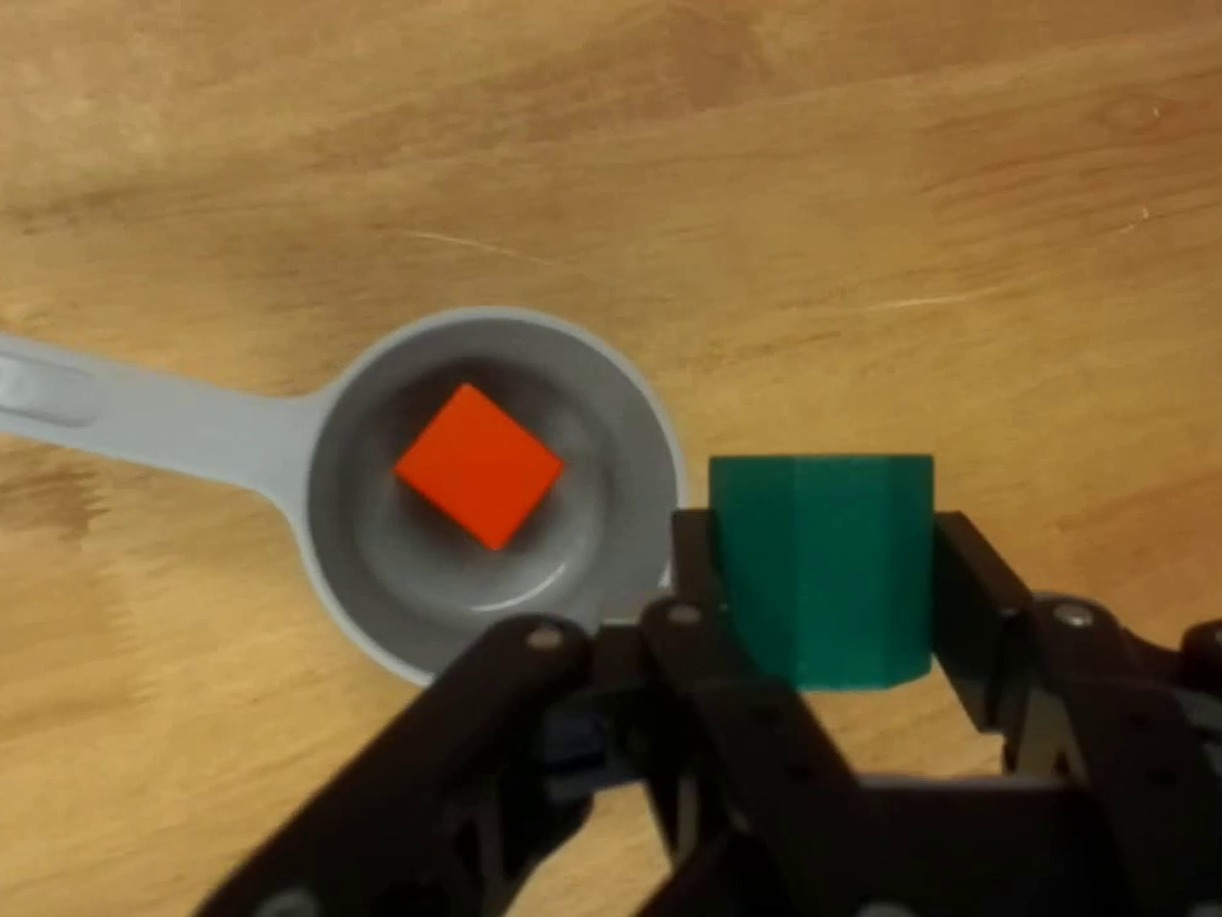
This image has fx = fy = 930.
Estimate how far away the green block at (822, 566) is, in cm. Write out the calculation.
Actual size ≈ 3.9 cm
Opposite edges: (822, 456), (822, 690)
Apparent size = 690 - 456 = 234 px
Distance = focal length × actual size / apparent size = 930 × 3.9 / 234 = 15.5 cm
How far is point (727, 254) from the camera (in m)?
0.286
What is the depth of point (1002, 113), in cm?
31.4
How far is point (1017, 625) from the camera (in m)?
0.128
